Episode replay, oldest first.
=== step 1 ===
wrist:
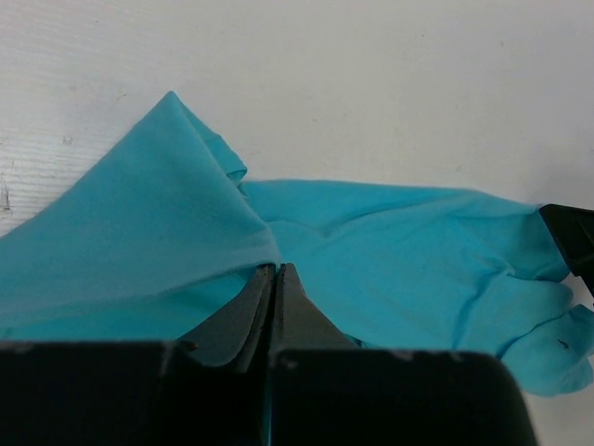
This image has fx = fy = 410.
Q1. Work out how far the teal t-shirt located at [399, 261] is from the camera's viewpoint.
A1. 32.1 centimetres

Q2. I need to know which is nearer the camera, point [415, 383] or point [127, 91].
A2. point [415, 383]

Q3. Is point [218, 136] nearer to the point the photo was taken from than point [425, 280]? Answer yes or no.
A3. yes

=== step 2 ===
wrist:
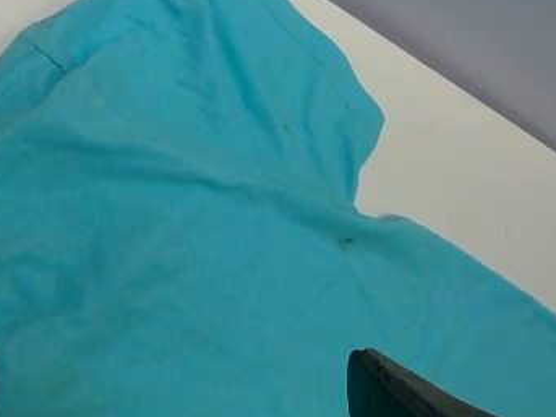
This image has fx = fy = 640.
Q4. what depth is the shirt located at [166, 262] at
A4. 30.8 centimetres

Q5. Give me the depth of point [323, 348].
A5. 35.8 centimetres

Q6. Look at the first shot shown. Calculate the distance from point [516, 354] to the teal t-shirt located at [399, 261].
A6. 15.1 centimetres

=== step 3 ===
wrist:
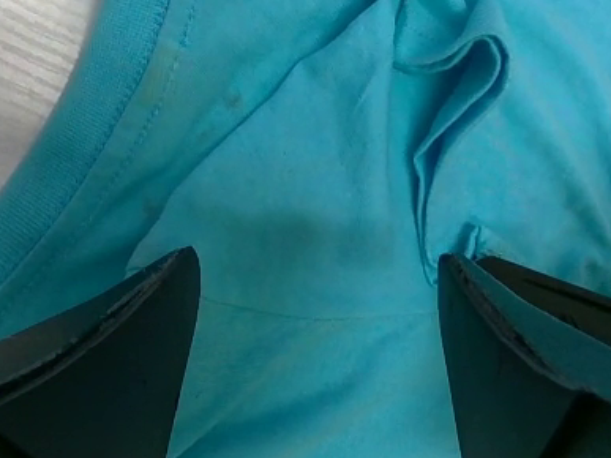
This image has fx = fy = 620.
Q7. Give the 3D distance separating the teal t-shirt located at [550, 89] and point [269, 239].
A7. 13.8 centimetres

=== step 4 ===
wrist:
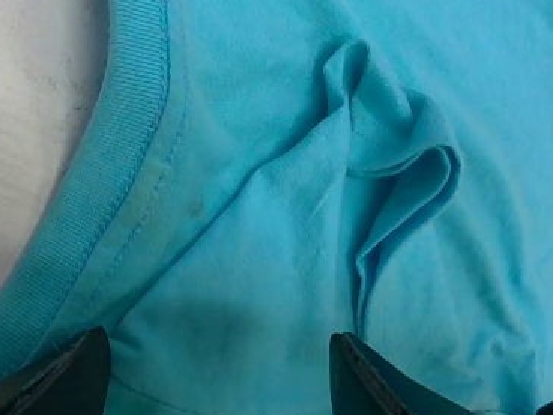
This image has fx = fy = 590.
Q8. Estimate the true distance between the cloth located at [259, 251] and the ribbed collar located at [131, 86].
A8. 6.2 centimetres

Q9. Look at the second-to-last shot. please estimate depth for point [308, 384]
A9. 20.9 centimetres

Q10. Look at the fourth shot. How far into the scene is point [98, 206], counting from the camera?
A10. 14.2 centimetres

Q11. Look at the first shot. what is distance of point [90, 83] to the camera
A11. 22.5 centimetres

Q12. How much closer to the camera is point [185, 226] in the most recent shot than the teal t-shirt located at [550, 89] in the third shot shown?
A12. 8.3 centimetres

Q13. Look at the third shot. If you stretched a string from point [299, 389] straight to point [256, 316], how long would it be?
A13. 3.3 centimetres

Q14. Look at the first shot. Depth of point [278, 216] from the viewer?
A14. 27.5 centimetres

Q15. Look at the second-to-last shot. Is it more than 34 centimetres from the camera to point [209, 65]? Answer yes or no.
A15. no

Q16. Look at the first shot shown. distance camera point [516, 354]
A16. 36.1 centimetres

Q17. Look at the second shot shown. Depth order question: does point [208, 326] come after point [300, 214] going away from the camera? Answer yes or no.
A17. no

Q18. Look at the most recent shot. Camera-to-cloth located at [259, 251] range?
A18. 17.8 centimetres

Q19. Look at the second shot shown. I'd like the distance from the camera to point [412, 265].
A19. 41.6 centimetres

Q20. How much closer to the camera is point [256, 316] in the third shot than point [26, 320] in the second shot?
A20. 6.5 centimetres

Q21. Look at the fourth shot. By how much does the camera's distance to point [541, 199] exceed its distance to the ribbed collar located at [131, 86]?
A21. 17.0 centimetres

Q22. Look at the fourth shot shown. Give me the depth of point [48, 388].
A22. 9.8 centimetres

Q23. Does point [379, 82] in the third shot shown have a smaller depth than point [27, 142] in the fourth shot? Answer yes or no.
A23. no

